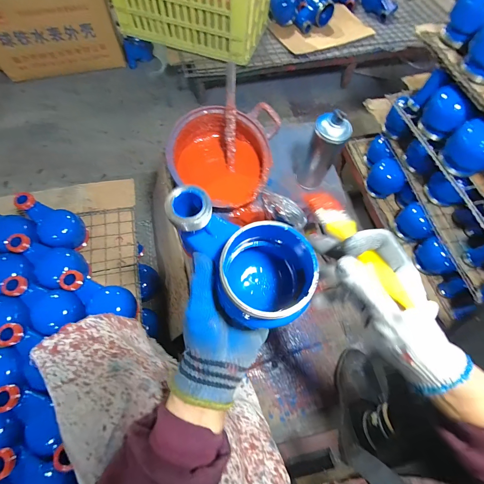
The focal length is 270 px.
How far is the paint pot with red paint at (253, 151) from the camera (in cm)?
55.7
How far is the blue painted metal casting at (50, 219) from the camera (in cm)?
65.8
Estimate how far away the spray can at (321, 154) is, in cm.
54.7
